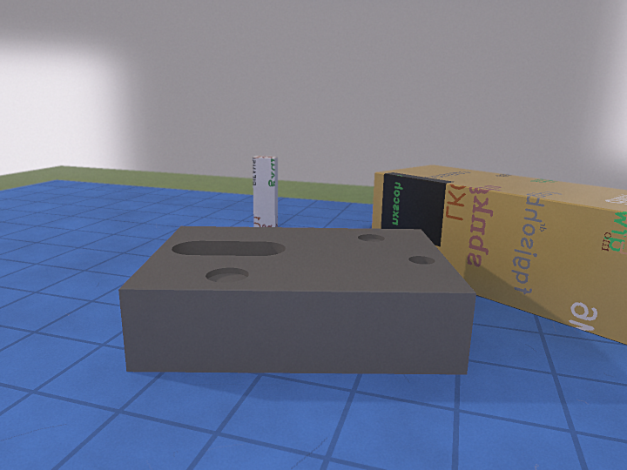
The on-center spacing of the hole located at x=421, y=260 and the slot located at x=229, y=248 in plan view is 11 centimeters.
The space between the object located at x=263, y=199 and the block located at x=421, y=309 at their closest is 15 centimeters.
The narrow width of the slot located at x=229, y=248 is 3 centimeters.
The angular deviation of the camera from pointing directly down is 74°.
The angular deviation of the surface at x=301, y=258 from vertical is 90°.
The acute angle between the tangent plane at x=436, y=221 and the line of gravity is 0°.
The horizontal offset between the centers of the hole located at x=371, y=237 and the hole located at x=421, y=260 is 5 centimeters.
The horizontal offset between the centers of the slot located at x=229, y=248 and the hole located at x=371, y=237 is 9 centimeters.
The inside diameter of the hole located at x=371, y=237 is 2 centimeters.
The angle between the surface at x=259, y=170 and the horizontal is 90°.
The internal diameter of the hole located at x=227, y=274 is 2 centimeters.
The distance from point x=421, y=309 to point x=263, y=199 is 29 centimeters.
